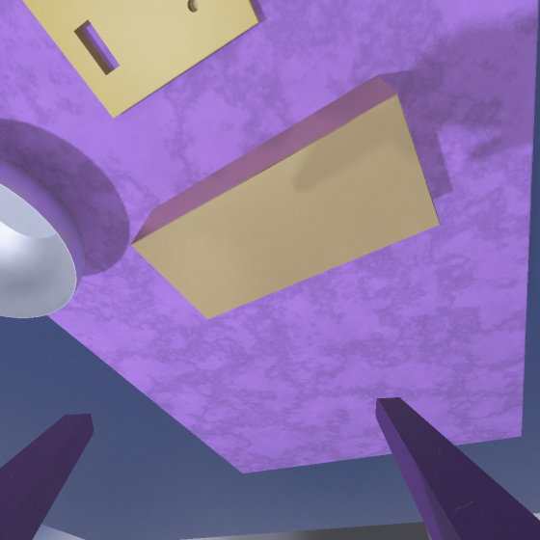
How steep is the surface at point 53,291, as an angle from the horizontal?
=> around 67 degrees
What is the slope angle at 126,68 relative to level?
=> around 0 degrees
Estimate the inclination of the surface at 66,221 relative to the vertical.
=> around 15 degrees
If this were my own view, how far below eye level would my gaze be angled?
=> around 50 degrees
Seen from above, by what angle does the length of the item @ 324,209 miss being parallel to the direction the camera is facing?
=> around 56 degrees
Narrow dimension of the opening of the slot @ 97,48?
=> around 0.015 m
